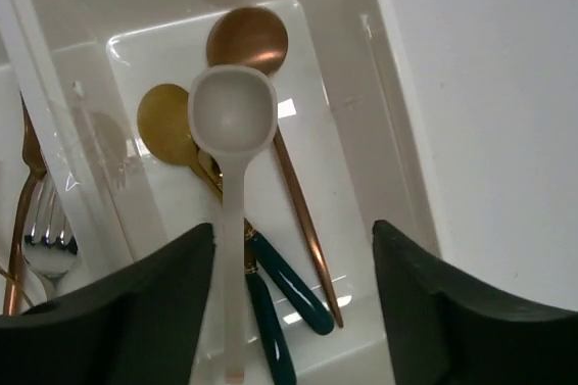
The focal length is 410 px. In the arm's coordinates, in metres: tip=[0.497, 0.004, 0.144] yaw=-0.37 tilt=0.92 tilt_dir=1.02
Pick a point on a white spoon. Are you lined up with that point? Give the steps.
White spoon: at (231, 103)
Where the gripper would land, going straight down: (261, 213)
Error right in the image ~ -0.019 m
Error up in the image ~ 0.061 m
Image right, in the arm's axes = (cos(yaw), sin(yaw)) = (cos(-0.37), sin(-0.37)) = (0.932, -0.362)
Image up, in the arm's axes = (-sin(yaw), cos(yaw)) = (0.362, 0.932)
Move = error right * image right + error up * image up = -0.019 * (0.932, -0.362) + 0.061 * (0.362, 0.932) = (0.004, 0.064) m
Goal = tip + move = (0.497, 0.004) + (0.004, 0.064) = (0.501, 0.068) m
Distance to move = sqrt(0.004**2 + 0.064**2) = 0.064 m
Lined up (within 0.02 m)? 0.064 >= 0.02, so no
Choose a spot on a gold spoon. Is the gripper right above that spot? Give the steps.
Gold spoon: at (249, 37)
Where the gripper would land, going straight down: (261, 213)
Error right in the image ~ -0.008 m
Error up in the image ~ 0.104 m
Image right, in the arm's axes = (cos(yaw), sin(yaw)) = (cos(-0.37), sin(-0.37)) = (0.932, -0.362)
Image up, in the arm's axes = (-sin(yaw), cos(yaw)) = (0.362, 0.932)
Move = error right * image right + error up * image up = -0.008 * (0.932, -0.362) + 0.104 * (0.362, 0.932) = (0.030, 0.100) m
Goal = tip + move = (0.497, 0.004) + (0.030, 0.100) = (0.527, 0.104) m
Distance to move = sqrt(0.030**2 + 0.100**2) = 0.104 m
Lined up (within 0.02 m)? 0.104 >= 0.02, so no
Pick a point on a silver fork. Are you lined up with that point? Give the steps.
Silver fork: at (52, 249)
Where the gripper would land, going straight down: (261, 213)
Error right in the image ~ -0.117 m
Error up in the image ~ -0.016 m
Image right, in the arm's axes = (cos(yaw), sin(yaw)) = (cos(-0.37), sin(-0.37)) = (0.932, -0.362)
Image up, in the arm's axes = (-sin(yaw), cos(yaw)) = (0.362, 0.932)
Move = error right * image right + error up * image up = -0.117 * (0.932, -0.362) + (-0.016) * (0.362, 0.932) = (-0.115, 0.027) m
Goal = tip + move = (0.497, 0.004) + (-0.115, 0.027) = (0.382, 0.031) m
Distance to move = sqrt((-0.115)**2 + 0.027**2) = 0.118 m
Lined up (within 0.02 m)? 0.118 >= 0.02, so no
